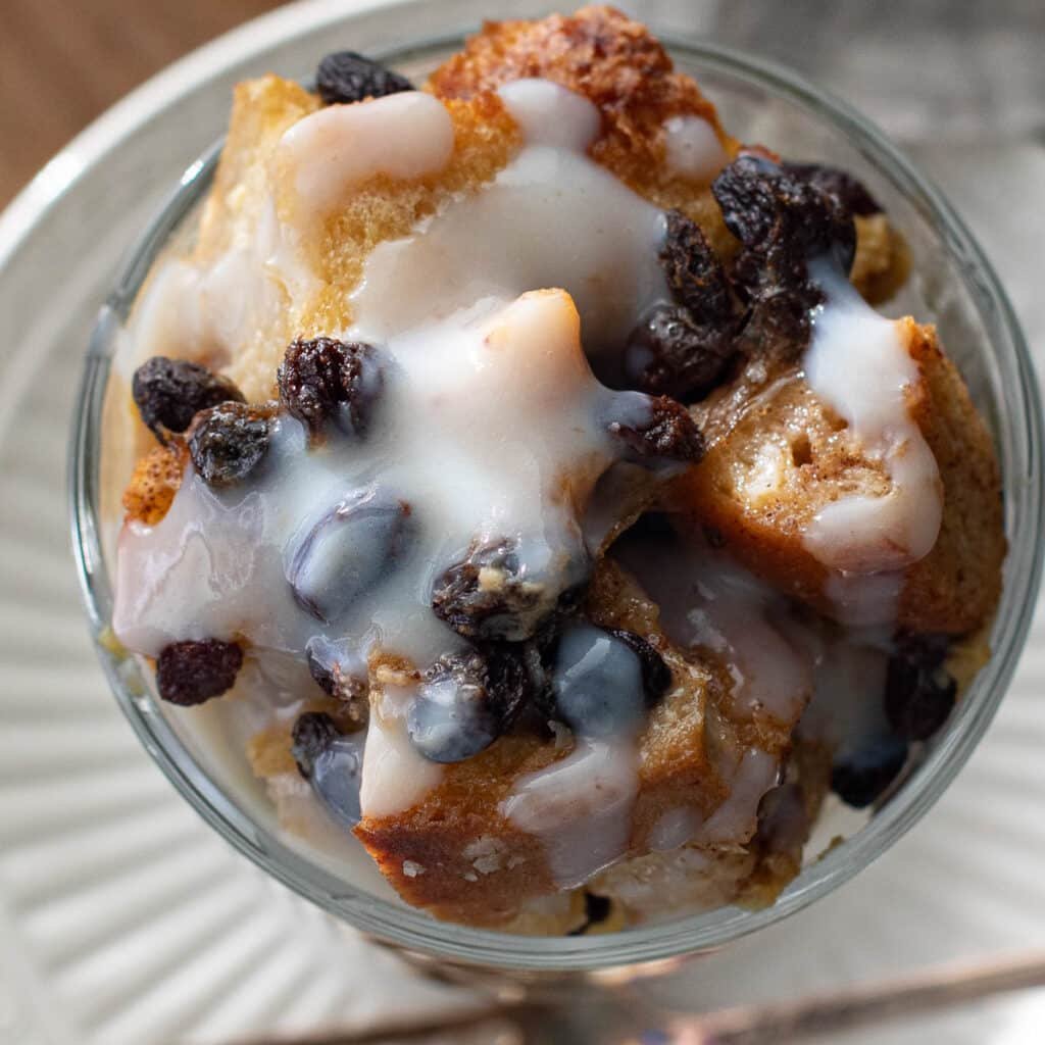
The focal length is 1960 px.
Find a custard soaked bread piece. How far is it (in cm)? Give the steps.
Location: (571, 818)
Endpoints: (396, 887), (803, 696)
Size in the image = sqrt((803 - 396)^2 + (887 - 696)^2) = 450 px
Actual size: about 4.1 cm
Depth = focal length * actual size / size in the image = 1960 * 4.1 / 450 = 17.9 cm
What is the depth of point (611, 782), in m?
0.174
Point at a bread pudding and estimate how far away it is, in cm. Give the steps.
Location: (550, 484)
Endpoints: (243, 89), (813, 823)
Size in the image = sqrt((813 - 243)^2 + (823 - 89)^2) = 929 px
Actual size: about 8.6 cm
Depth = focal length * actual size / size in the image = 1960 * 8.6 / 929 = 18.1 cm
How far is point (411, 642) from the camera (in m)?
0.173
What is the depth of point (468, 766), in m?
0.174
